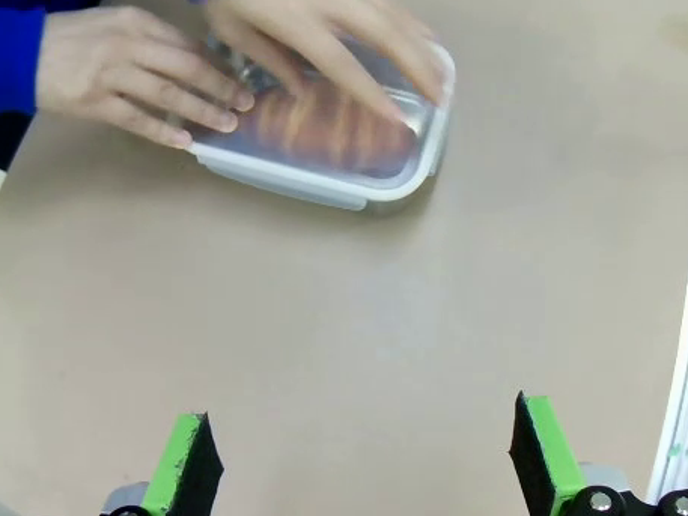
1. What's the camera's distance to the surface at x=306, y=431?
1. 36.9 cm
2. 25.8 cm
1
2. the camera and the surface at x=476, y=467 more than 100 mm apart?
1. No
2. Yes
2
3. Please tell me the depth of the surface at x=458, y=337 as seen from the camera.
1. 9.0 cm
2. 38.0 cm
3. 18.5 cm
2
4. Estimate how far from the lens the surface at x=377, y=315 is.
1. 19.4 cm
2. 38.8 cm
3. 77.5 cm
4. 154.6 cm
2
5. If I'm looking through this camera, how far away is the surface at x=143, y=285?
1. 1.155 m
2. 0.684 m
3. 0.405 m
3
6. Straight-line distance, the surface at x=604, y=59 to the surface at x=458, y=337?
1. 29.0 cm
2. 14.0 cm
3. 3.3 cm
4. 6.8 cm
1
